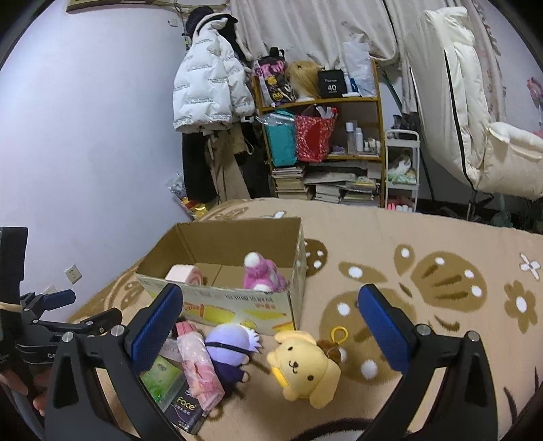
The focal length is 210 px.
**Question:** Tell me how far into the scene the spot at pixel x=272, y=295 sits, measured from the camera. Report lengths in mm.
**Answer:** 211 millimeters

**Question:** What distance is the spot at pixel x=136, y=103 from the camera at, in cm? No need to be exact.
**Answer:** 95 centimeters

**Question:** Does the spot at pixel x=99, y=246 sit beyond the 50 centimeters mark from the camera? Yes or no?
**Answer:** yes

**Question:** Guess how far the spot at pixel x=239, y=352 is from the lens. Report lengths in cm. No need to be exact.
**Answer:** 22 centimeters

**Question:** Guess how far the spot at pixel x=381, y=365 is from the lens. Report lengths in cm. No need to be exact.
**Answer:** 19 centimeters

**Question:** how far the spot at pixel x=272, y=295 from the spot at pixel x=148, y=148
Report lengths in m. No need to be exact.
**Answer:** 1.30 meters

